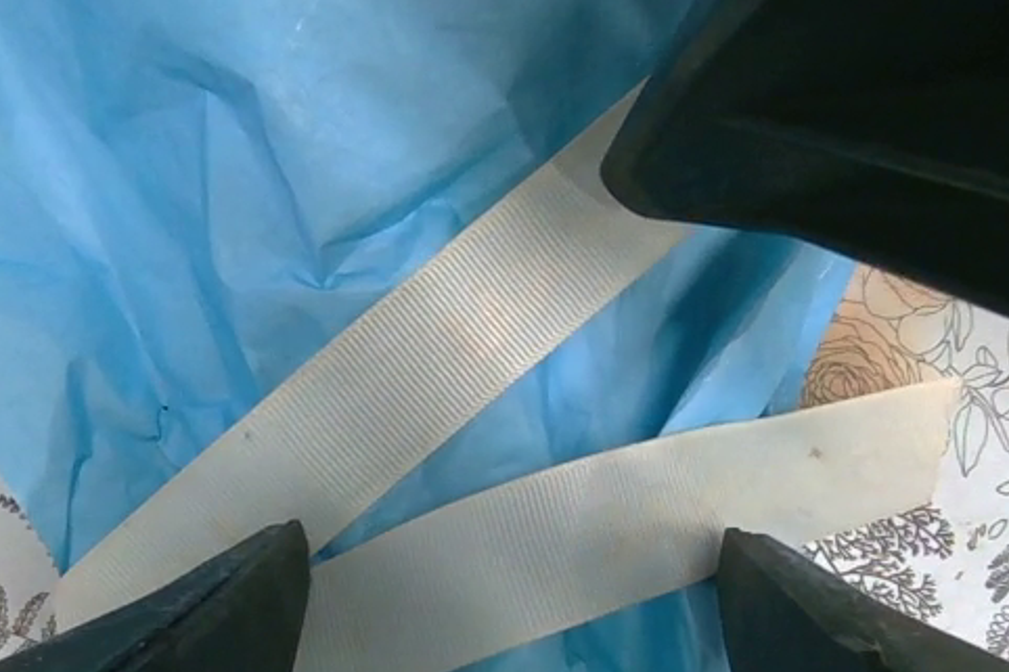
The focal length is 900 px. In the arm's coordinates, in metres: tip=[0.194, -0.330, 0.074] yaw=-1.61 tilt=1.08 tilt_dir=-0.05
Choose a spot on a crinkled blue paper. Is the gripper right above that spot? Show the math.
Crinkled blue paper: at (132, 137)
Where the gripper would land: (510, 554)
Offset right in the image ~ -0.062 m
Offset up in the image ~ 0.066 m
Image right, in the arm's axes = (cos(yaw), sin(yaw)) = (cos(-1.61), sin(-1.61)) = (-0.039, -0.999)
Image up, in the arm's axes = (-sin(yaw), cos(yaw)) = (0.999, -0.039)
Move = offset right * image right + offset up * image up = -0.062 * (-0.039, -0.999) + 0.066 * (0.999, -0.039) = (0.068, 0.059) m
New position = tip + move = (0.194, -0.330) + (0.068, 0.059) = (0.262, -0.271) m
Length of the move = sqrt(0.068**2 + 0.059**2) = 0.090 m
Lined up (within 0.02 m)? 0.090 >= 0.02, so no
